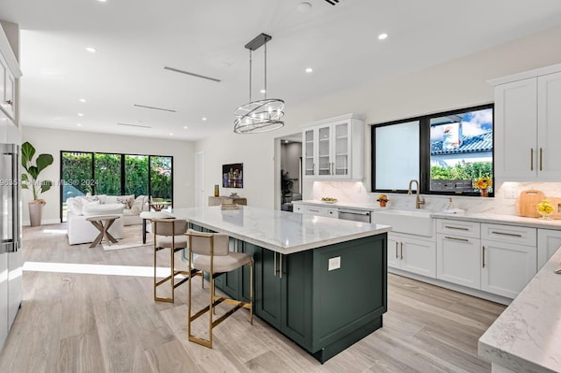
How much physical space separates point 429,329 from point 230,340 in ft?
5.68

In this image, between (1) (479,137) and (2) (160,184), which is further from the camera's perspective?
(2) (160,184)

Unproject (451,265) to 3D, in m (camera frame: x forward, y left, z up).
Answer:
(3.34, -1.98, -0.91)

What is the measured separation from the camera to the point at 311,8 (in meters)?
2.59

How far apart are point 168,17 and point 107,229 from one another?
15.5ft

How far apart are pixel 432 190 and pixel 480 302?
154 centimetres

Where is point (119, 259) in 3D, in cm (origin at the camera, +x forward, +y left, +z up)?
(477, 270, -122)

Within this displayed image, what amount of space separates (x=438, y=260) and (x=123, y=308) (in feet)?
11.7

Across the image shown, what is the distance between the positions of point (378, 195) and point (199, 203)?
8030mm

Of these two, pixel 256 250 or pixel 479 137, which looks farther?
pixel 479 137

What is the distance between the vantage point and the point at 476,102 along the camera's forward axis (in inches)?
139

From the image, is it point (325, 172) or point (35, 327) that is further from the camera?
point (325, 172)

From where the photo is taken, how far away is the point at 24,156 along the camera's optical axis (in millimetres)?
7740

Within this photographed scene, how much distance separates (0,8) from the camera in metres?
2.53

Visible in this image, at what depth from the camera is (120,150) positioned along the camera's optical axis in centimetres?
953

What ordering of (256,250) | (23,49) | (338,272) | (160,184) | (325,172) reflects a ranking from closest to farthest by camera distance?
(338,272), (256,250), (23,49), (325,172), (160,184)

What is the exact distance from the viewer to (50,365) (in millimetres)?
2055

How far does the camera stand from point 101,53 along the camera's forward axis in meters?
3.47

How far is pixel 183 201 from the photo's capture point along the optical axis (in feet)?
35.9

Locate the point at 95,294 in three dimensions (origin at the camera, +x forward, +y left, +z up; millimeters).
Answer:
(3311, 2142, -1257)

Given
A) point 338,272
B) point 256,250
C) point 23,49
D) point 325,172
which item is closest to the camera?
point 338,272

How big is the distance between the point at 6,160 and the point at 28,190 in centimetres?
772

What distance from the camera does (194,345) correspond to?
2296 mm
